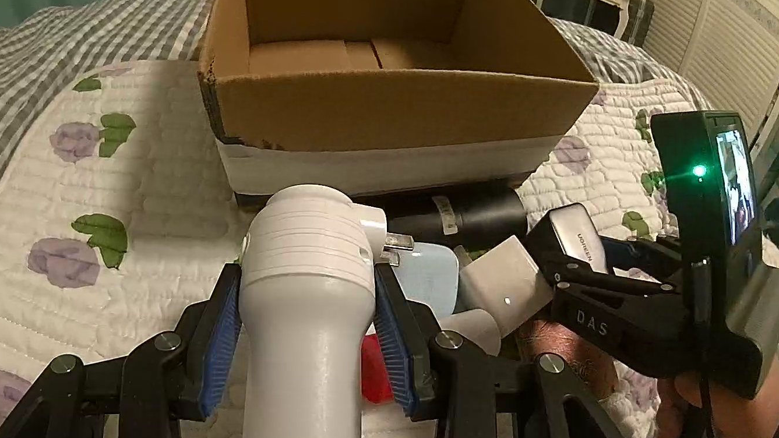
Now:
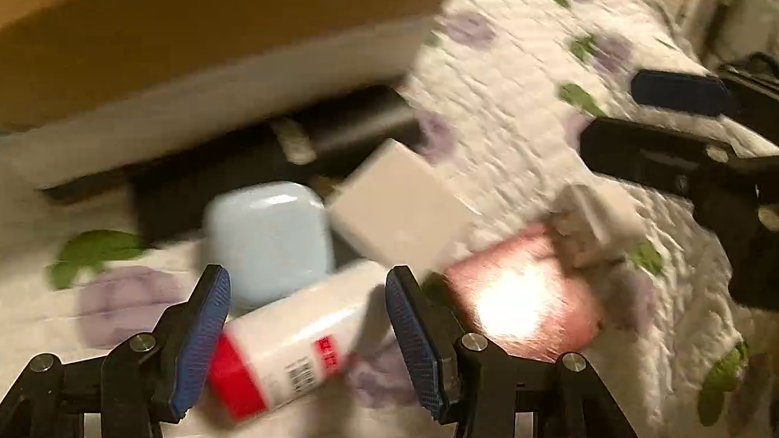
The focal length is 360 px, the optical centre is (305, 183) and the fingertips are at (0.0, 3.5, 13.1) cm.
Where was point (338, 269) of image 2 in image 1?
[458, 311]
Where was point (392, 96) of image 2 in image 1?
[514, 197]
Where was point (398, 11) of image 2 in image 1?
[533, 134]
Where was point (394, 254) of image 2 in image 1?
[501, 311]
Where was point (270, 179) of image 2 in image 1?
[433, 240]
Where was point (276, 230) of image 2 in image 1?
[430, 276]
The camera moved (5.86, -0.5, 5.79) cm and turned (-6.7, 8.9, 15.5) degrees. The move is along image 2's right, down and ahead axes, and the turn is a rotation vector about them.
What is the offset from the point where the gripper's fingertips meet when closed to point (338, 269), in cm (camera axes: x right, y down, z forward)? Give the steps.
Same point in image 1: (458, 311)
Lens distortion: too large to triangulate
Depth ≈ 14.6 cm
Right of the camera = (x - centre x) · depth / focal length = (338 - 305) · 14.6 / 360 = 1.3 cm
Down from the camera = (y - centre y) · depth / focal length = (269 - 183) · 14.6 / 360 = 3.5 cm
From the fingertips = (right, down, depth) - fingertips = (1.3, 3.5, 14.6) - (0.0, 3.5, 13.1) = (1.3, 0.0, 1.5) cm
Between the fingers? maybe
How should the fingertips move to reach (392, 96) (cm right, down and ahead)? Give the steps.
Same point in image 1: (514, 197)
Lens distortion: too large to triangulate
Depth ≈ 17.9 cm
Right of the camera ≈ 4.5 cm
Down from the camera ≈ -4.5 cm
From the fingertips = (right, down, depth) - fingertips = (4.5, -4.5, 17.9) - (0.0, 3.5, 13.1) = (4.5, -8.0, 4.8) cm
Between the fingers? no
